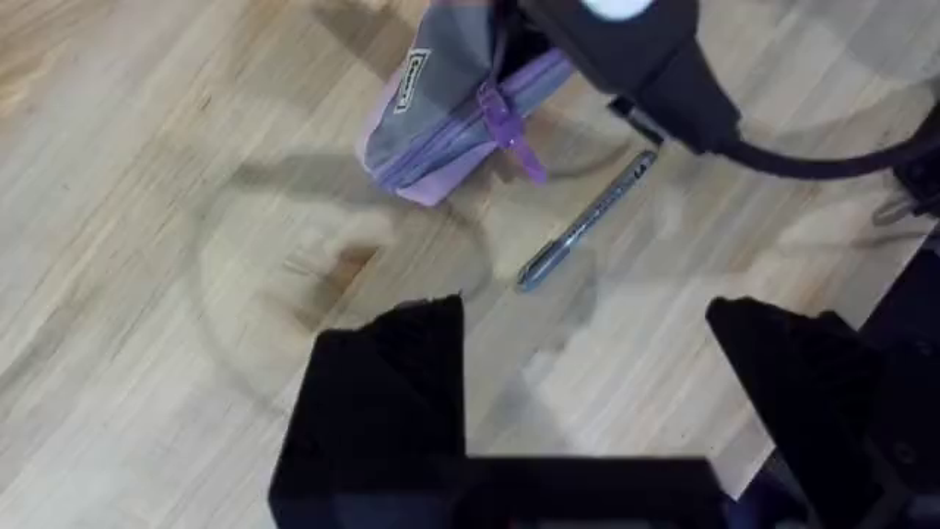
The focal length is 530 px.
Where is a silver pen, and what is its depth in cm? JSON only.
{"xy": [589, 221], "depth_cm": 39.6}
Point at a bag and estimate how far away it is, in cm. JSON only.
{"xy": [439, 109], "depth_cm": 29.4}
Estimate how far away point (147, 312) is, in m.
0.354
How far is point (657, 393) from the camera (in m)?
0.424
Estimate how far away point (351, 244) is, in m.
0.374
